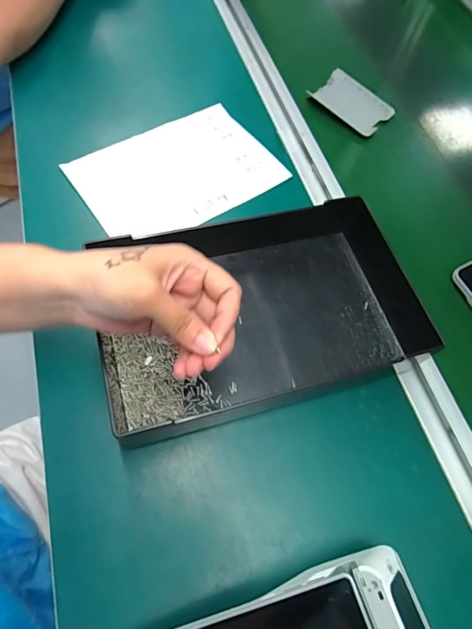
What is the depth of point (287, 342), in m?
0.319
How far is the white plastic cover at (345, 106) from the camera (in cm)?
52.8
